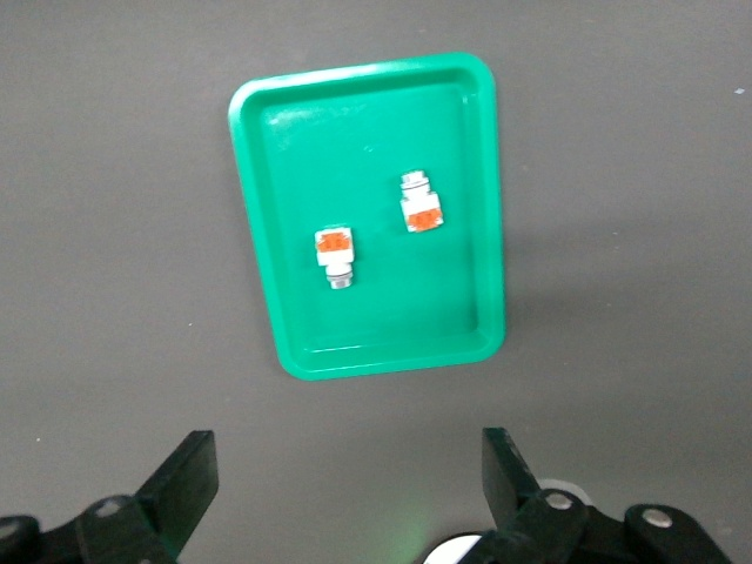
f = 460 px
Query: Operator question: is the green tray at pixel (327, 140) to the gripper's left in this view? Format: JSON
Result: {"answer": true}
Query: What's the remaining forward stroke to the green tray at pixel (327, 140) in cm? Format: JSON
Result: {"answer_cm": 33.6}
